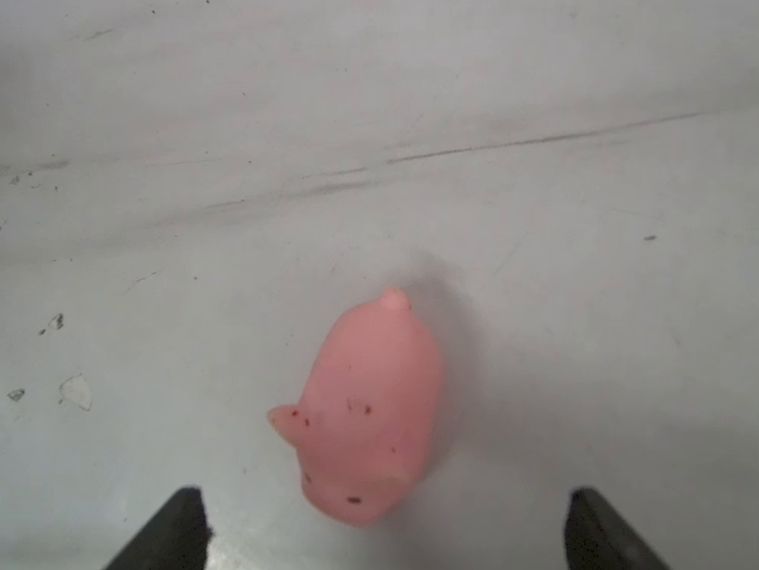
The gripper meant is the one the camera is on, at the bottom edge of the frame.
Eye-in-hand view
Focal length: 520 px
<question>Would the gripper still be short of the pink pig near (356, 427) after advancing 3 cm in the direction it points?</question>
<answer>No</answer>
